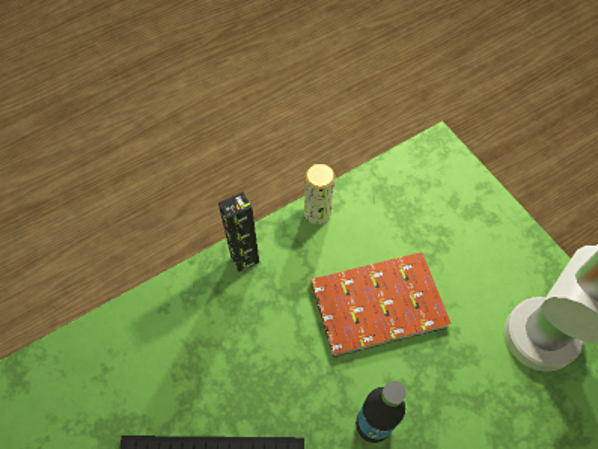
the book @ x=378, y=303 to the can @ x=318, y=193 dist (m): 0.225
Euclidean the box @ x=240, y=231–the point at x=107, y=106 (m): 1.700
the can @ x=318, y=193-to-point at x=101, y=205 depth gap (m): 1.159
camera range to the point at x=543, y=350 (m): 0.974
depth at the box @ x=240, y=231 (m): 0.962
the point at x=514, y=180 to the point at x=543, y=350 dist (m): 1.400
line length the point at x=51, y=323 to the point at x=101, y=205 (m): 0.482
